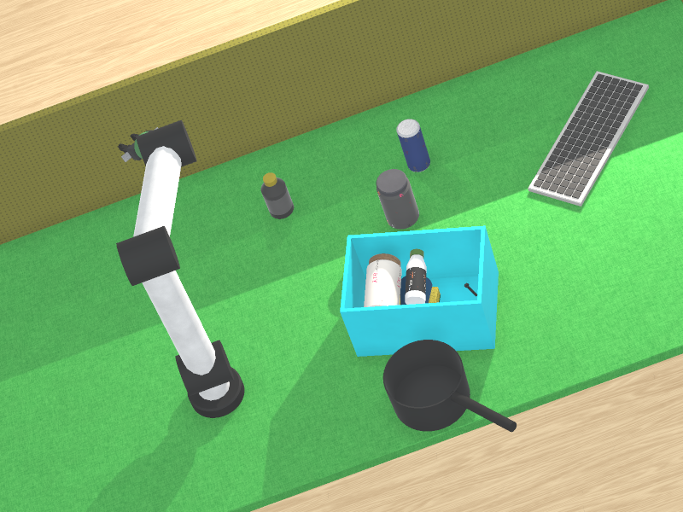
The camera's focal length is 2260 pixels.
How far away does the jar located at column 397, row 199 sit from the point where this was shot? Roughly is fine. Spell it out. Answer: Four hundred ninety-six centimetres.
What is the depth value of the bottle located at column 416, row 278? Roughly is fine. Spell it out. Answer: Four hundred seventy-eight centimetres.
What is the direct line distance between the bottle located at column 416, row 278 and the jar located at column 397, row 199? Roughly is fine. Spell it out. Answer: Twenty-five centimetres.
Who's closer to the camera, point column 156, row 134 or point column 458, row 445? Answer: Point column 156, row 134.
